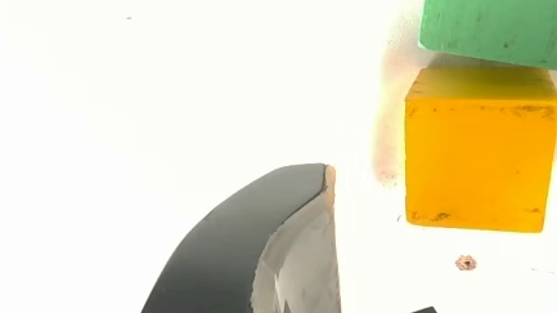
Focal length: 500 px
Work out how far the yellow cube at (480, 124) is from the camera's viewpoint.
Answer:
Around 133 mm
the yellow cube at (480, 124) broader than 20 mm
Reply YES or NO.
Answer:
YES
